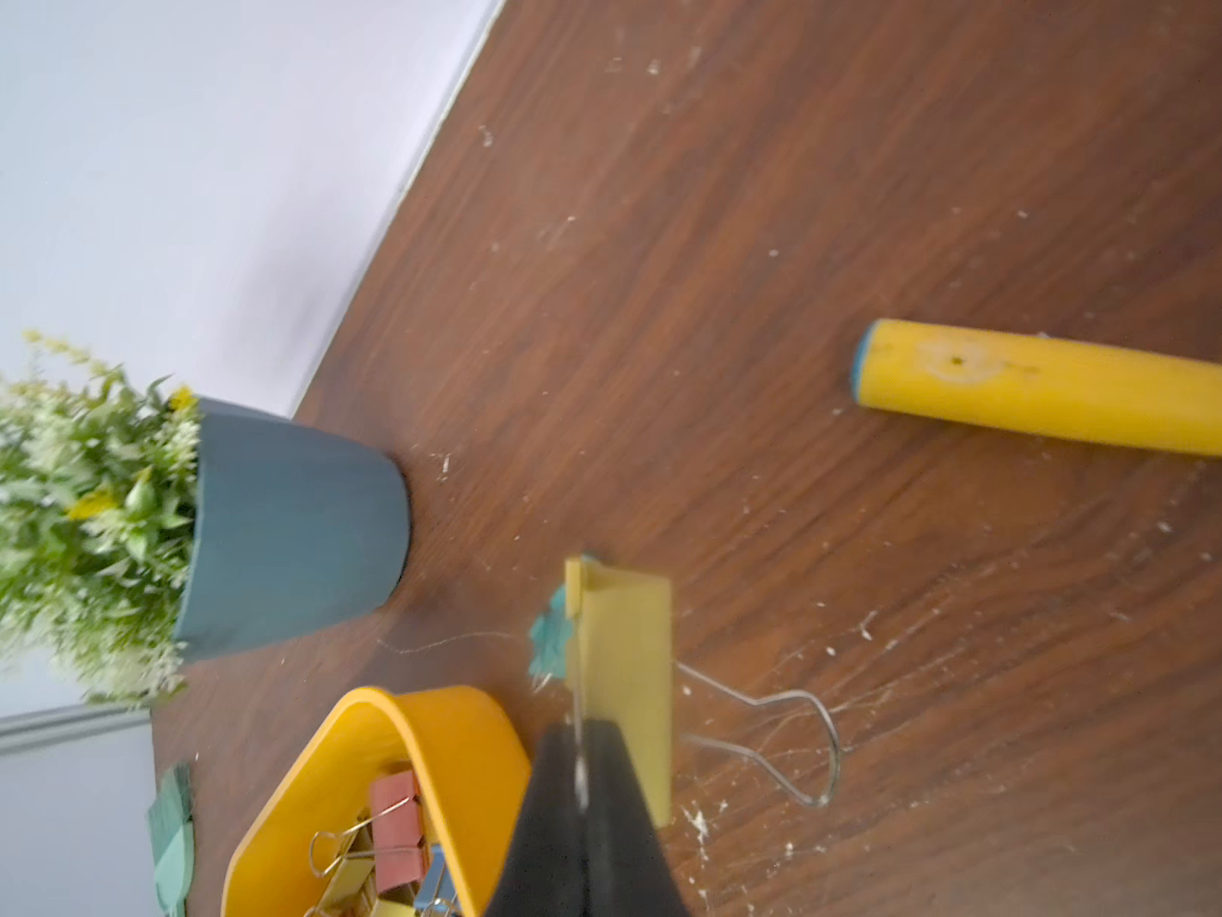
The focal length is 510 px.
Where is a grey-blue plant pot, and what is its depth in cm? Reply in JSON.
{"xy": [302, 520], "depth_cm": 27.2}
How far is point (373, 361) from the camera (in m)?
0.397
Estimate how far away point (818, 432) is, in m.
0.184
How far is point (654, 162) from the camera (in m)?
0.246
